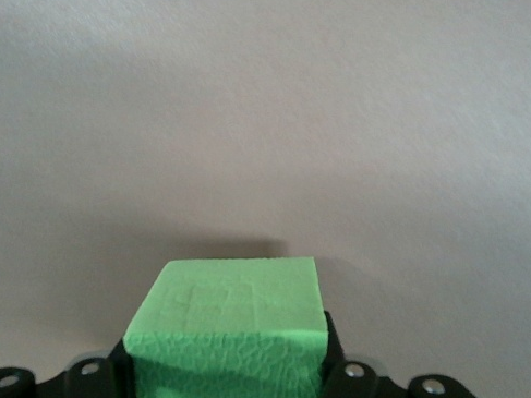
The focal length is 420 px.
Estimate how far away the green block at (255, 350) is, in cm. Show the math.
Physical span ≈ 5.8 cm
Opposite edges: (127, 350), (325, 350)
Apparent span = 325 - 127 = 198 px
Distance from the camera = focal length · physical span / apparent span = 420 · 5.8 / 198 = 12.3 cm
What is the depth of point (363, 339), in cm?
20.6
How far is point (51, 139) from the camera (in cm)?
19.0
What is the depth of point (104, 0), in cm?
17.8
